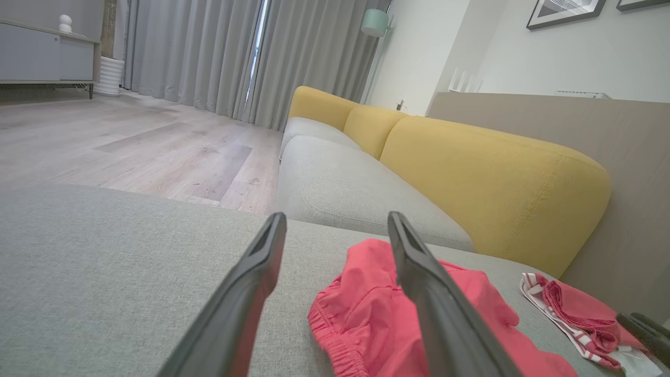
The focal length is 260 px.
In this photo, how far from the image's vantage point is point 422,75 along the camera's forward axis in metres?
2.06

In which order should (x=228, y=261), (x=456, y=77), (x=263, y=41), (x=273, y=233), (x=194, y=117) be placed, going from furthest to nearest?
(x=263, y=41), (x=194, y=117), (x=456, y=77), (x=228, y=261), (x=273, y=233)

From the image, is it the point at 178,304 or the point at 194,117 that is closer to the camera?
the point at 178,304

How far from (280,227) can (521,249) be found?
86.2cm

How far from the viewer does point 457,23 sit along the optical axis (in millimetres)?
1721

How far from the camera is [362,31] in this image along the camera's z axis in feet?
10.87

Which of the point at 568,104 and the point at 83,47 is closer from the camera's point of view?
the point at 568,104

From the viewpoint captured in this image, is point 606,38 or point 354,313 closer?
point 354,313

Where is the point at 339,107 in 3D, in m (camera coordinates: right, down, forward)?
(0.050, -0.989, 2.731)

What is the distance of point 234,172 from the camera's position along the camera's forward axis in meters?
1.61

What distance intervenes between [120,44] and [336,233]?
3.71m

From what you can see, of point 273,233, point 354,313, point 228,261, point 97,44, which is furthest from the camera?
point 97,44

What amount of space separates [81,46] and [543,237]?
313.6 cm

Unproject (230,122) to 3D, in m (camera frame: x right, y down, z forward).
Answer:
(-1.255, -0.928, 3.051)

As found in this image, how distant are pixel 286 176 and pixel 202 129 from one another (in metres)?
1.81

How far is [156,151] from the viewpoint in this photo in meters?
1.52

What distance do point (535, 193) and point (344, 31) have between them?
3.38 meters

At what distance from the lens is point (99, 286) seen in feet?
0.68

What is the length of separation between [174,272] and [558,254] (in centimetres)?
98.1

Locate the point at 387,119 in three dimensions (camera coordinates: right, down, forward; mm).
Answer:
(360, -560, 1778)

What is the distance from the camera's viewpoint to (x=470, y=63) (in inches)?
70.20

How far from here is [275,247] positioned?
0.09 metres

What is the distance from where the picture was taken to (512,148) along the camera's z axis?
2.615 feet
